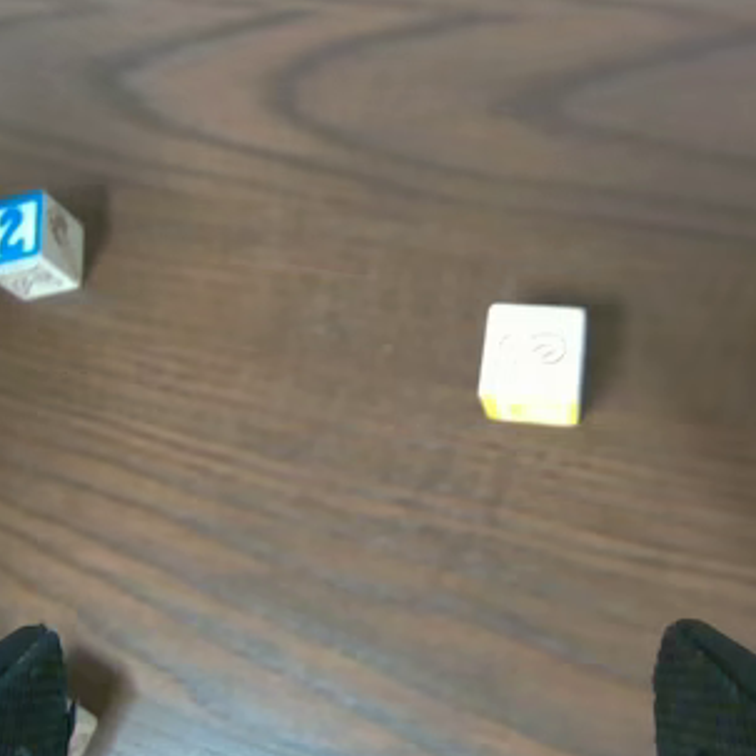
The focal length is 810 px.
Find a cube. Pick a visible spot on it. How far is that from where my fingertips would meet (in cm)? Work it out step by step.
Where the fingertips would meet: at (347, 687), depth ≈ 9.5 cm
Cube: at (532, 370), depth ≈ 24.7 cm
Ahead = object depth − fingertip depth = 24.7 − 9.5 = 15.2 cm
Right of the fingertips ≈ 5.6 cm
Down from the fingertips ≈ -4.1 cm
Straight-line distance = √(ahead² + right² + down²) = √(15.2² + 5.6² + (-4.1)²) = 16.7 cm
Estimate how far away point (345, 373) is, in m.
0.295
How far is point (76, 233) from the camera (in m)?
0.340
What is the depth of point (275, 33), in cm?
35.5
